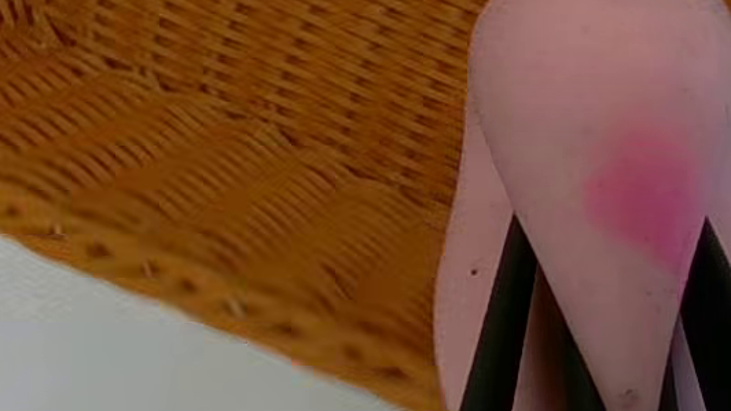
distance from camera to the basket at pixel (180,8)? No need to be exact.
=> The depth is 316 mm.
distance from camera to the point at (201,367)? No need to be exact.
=> The depth is 318 mm.
distance from camera to the point at (217,8)? No need to be exact.
=> The depth is 312 mm.
distance from camera to the point at (388,216)? No need to be exact.
=> The depth is 271 mm.
distance from camera to the point at (331,226)? No need to be exact.
=> The depth is 254 mm.
distance from camera to the point at (378,14)? No need to be exact.
=> The depth is 297 mm.
Looking at this photo, is the point at (406,149) farther from the camera than the point at (256,270)? Answer yes or no.
=> Yes
